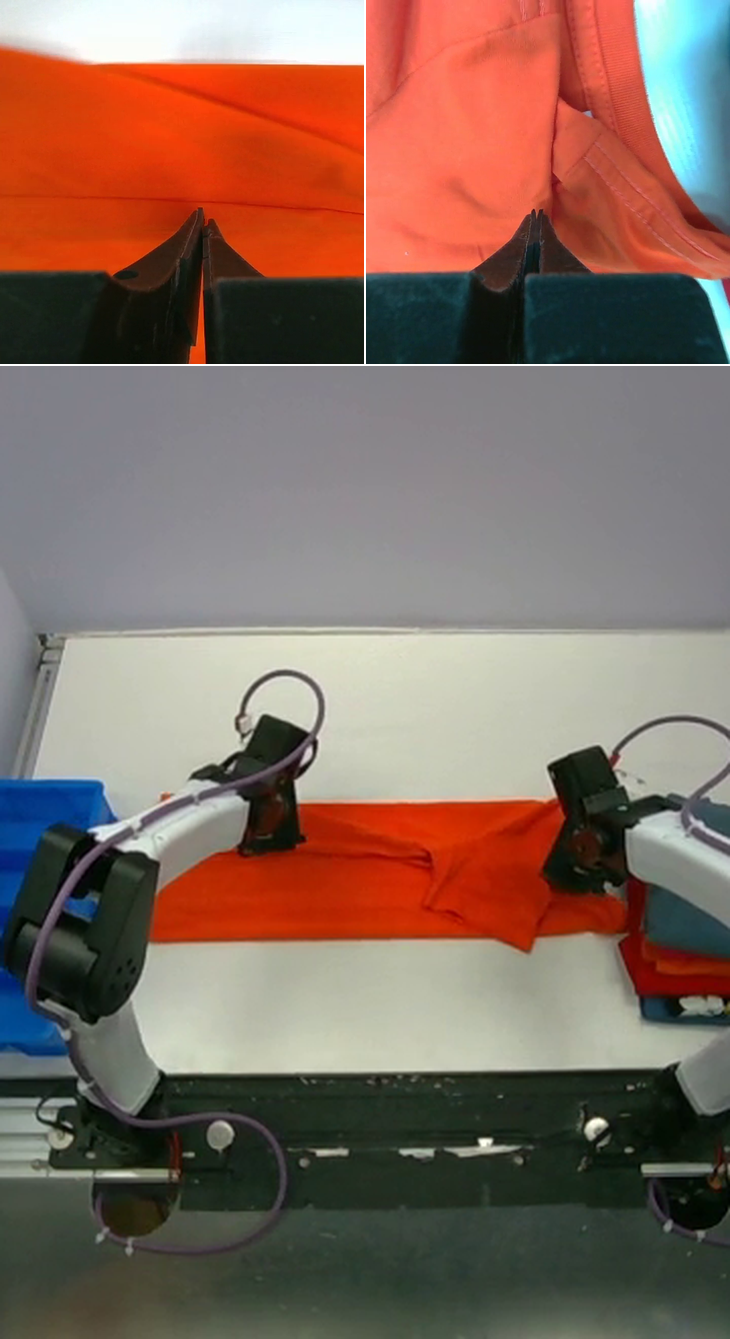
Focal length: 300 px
(1) How far is the cloth at 272,138 from where the fingertips are?
(A) 17 mm (B) 61 mm (C) 32 mm
Solution: (B) 61 mm
